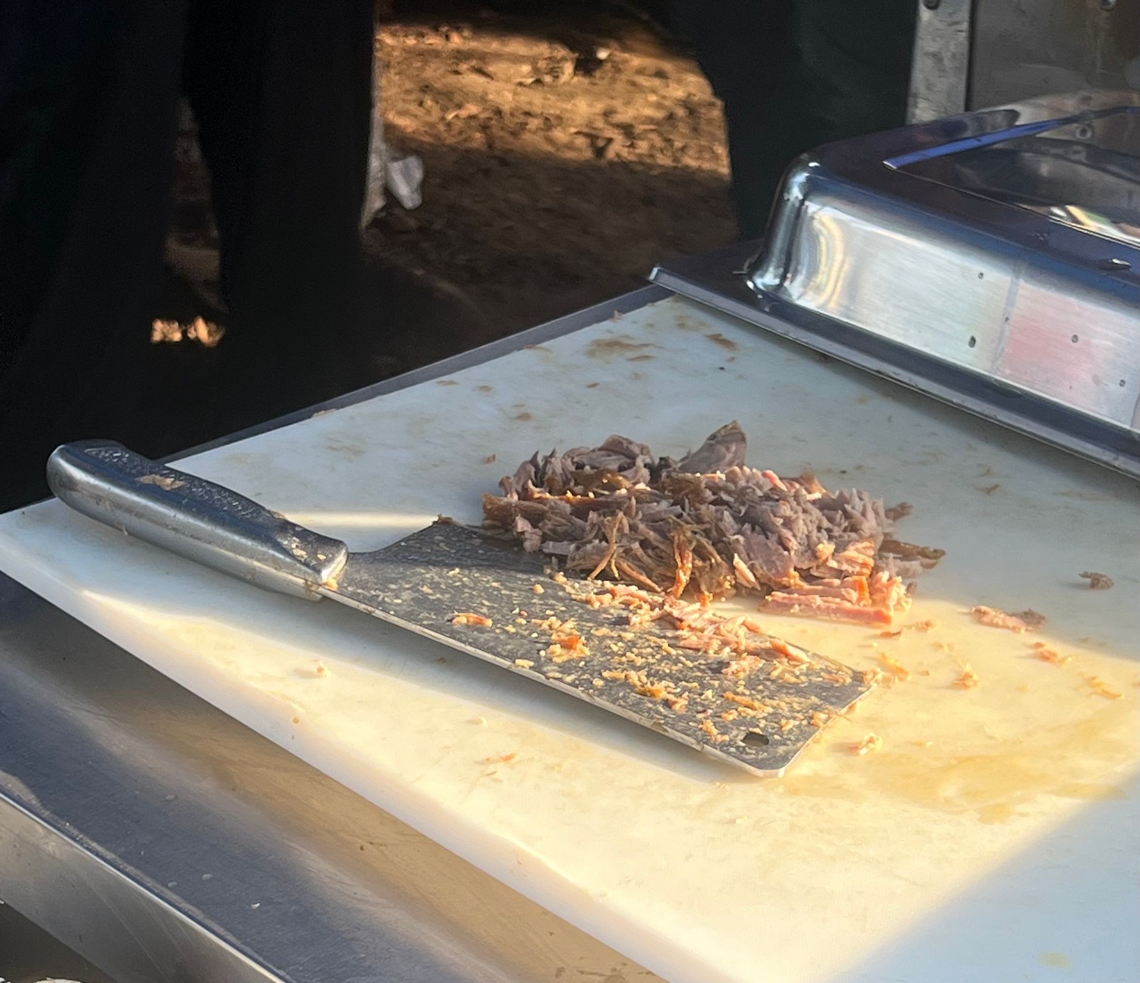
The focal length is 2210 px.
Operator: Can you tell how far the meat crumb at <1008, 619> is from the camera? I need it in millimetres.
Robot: 838 mm.
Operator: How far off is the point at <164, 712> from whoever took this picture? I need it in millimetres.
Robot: 801 mm.
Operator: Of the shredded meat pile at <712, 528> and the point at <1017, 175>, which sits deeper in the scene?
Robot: The point at <1017, 175>.
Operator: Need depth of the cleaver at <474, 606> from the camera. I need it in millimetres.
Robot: 813 mm.
